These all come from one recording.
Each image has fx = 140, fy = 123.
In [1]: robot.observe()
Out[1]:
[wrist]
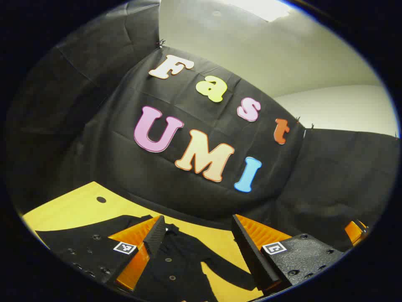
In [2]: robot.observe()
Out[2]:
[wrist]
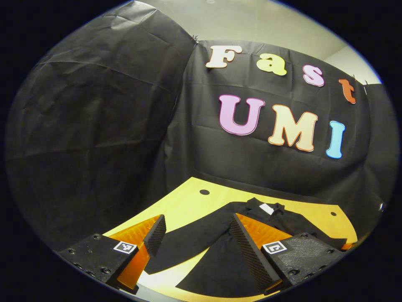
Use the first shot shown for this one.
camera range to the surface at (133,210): 54.9 cm
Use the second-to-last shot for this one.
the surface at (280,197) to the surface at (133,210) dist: 99.7 cm
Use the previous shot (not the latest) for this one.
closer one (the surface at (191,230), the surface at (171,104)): The surface at (191,230)
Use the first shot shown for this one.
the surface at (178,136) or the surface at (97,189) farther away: The surface at (178,136)
